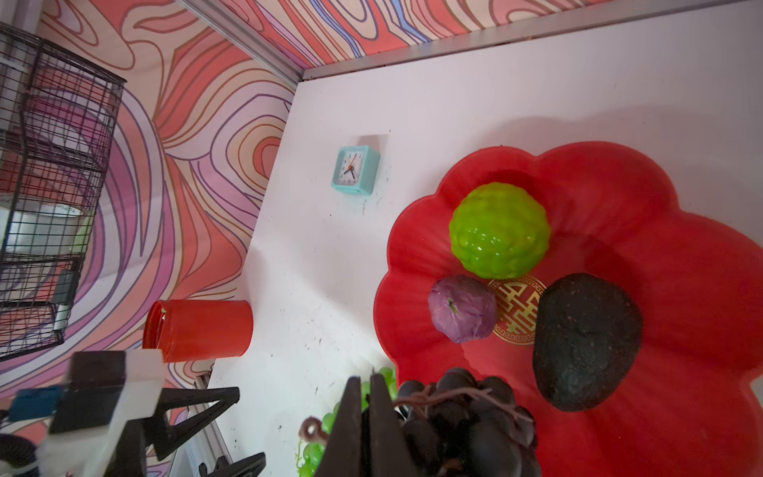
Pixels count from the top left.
Query: If the image were rotated 90 degrees counterclockwise, would the teal clock be above or below the bumpy lime-green ball?
Result: below
Query: Which direction, left or right as seen by the camera, moves the bumpy lime-green ball horizontally farther from the teal clock?
Result: right
Query: Placing cropped thumbnails of the black avocado and the small purple fruit @ x=461, y=307 side by side in their original left-to-right order, which would be at the right end, the small purple fruit @ x=461, y=307 or the black avocado?
Result: the black avocado
Query: Tap the small purple fruit @ x=461, y=307 on its right side, camera view. Does the small purple fruit @ x=461, y=307 end up farther or closer, relative to the black avocado?
Result: farther
Query: In pixel coordinates with the origin at the top-left and y increasing downward, which has the smaller y value: the bumpy lime-green ball or the small purple fruit @ x=461, y=307?
Result: the bumpy lime-green ball
